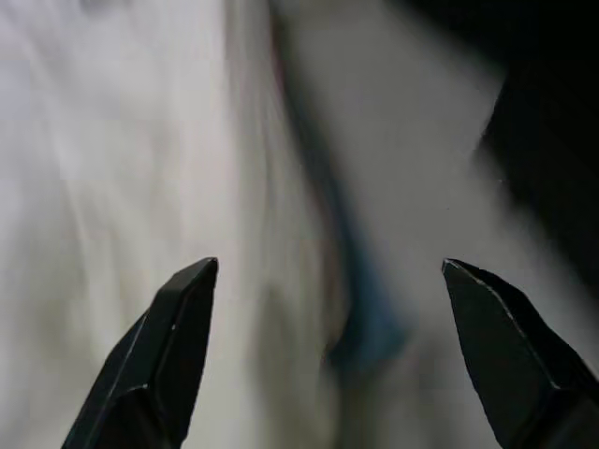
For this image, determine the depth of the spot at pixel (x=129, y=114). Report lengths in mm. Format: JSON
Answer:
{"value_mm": 195}
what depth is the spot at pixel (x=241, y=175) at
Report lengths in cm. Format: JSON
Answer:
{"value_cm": 17.9}
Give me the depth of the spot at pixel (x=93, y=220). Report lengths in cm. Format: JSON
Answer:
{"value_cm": 16.4}
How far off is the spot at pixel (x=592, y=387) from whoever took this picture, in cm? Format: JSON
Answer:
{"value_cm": 6.4}
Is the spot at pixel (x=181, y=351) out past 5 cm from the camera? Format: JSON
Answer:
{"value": true}
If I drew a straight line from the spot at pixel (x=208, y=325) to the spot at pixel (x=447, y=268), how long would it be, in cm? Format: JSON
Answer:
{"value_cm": 7.1}
